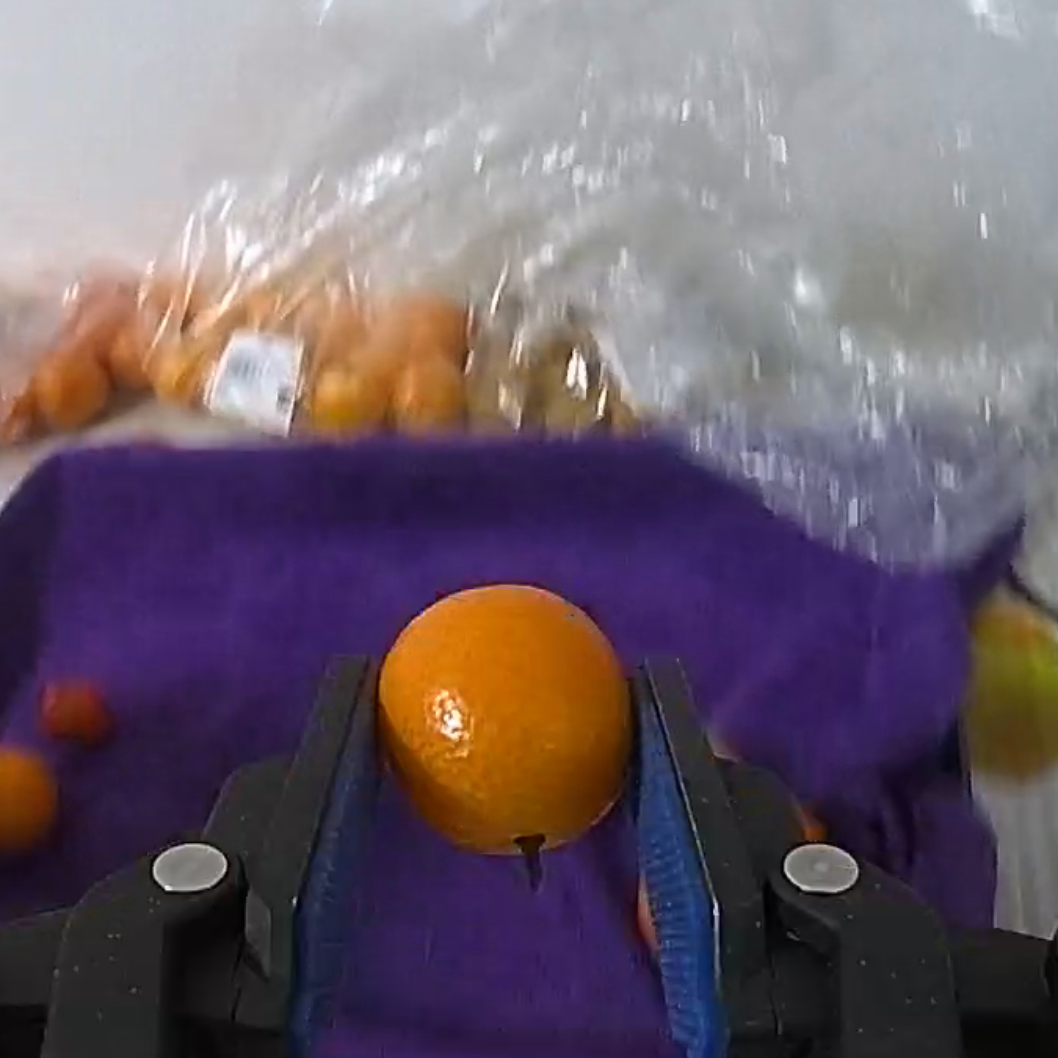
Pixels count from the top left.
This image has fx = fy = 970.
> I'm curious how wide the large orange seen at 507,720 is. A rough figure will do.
In reality, the large orange seen at 507,720 is 0.03 metres wide.
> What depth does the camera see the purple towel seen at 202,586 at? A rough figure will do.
From the viewpoint of this photo, the purple towel seen at 202,586 is 0.34 metres away.
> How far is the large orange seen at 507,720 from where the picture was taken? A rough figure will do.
The distance from the camera to the large orange seen at 507,720 is 0.10 metres.
